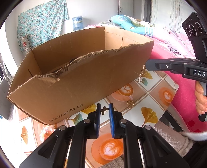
### I'm wondering how far the open cardboard box seen at (x=80, y=83) is from the surface at (x=71, y=100). Answer in cm.
approximately 3.4 cm

### I'm wondering how far the surface at (x=161, y=68) is from the surface at (x=49, y=126). Answer in cm.
approximately 23.4 cm

### For this image, is the open cardboard box seen at (x=80, y=83) less than 4.6 cm away from the camera?
no

### If you stretched a string from the surface at (x=127, y=90) straight to the surface at (x=54, y=110), how long would it be, in cm?
approximately 15.8 cm

### Estimate how far the surface at (x=137, y=30) lies from the surface at (x=135, y=23) in the physical scene. Answer in cm.
approximately 30.1 cm

### what depth is the surface at (x=54, y=110) at
Answer in cm.
approximately 10.5 cm

### What depth would a depth sensor at the camera report for the surface at (x=49, y=126), in cm?
approximately 12.4 cm

### What's the camera depth reading for the surface at (x=71, y=100), in cm?
approximately 11.4 cm

